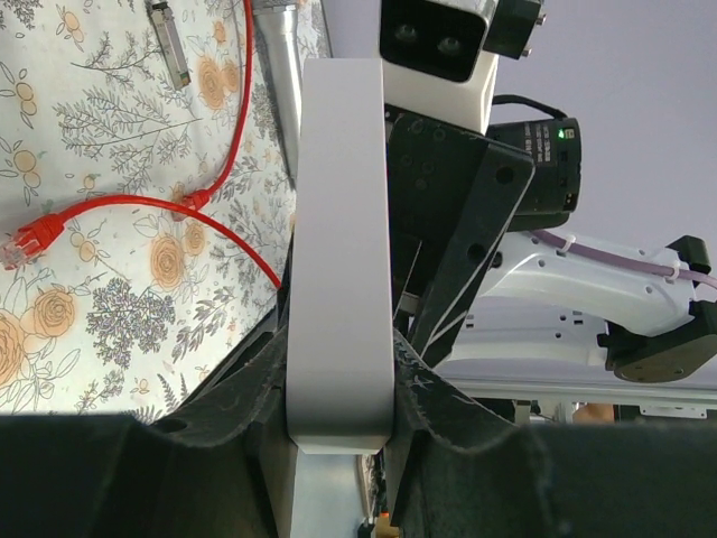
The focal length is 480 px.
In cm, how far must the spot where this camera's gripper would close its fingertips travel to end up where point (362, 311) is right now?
4.3

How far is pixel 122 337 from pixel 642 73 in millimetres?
747

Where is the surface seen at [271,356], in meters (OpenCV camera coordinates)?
(-0.020, 0.020, 0.111)

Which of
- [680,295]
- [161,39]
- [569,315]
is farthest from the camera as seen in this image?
[569,315]

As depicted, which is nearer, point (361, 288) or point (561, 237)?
point (361, 288)

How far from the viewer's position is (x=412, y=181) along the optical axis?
21.6cm

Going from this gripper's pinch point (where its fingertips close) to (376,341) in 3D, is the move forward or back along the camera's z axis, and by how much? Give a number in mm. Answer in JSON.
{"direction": "back", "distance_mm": 43}

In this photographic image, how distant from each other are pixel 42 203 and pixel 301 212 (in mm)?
211

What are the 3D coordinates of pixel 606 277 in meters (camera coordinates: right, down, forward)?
(0.190, 0.006, 0.372)

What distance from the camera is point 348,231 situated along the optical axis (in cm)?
11.7

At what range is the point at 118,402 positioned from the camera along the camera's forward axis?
0.306 metres

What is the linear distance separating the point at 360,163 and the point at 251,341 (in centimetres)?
39.8

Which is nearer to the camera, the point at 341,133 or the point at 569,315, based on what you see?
the point at 341,133

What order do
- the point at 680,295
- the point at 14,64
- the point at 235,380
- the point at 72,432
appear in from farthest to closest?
the point at 680,295 → the point at 14,64 → the point at 235,380 → the point at 72,432

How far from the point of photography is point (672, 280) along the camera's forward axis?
1.259ft

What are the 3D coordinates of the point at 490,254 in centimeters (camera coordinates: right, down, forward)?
(5.6, -0.6, 20.6)

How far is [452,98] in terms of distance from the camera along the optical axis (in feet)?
0.670

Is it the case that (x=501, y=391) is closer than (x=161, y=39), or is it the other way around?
(x=161, y=39)

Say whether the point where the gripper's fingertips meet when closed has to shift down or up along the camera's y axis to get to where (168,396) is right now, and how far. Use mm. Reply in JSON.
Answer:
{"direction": "down", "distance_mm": 75}

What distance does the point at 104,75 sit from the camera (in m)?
0.302

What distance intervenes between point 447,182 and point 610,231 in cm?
66.7

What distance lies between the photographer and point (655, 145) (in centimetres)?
71.7

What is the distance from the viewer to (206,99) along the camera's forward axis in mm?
417

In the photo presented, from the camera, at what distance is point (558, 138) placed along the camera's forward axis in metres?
0.273

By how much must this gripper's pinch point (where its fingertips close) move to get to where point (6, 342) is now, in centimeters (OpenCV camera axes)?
(-17.0, 1.6, 8.5)

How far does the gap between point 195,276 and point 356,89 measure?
0.973 ft

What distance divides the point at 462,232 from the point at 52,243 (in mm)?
221
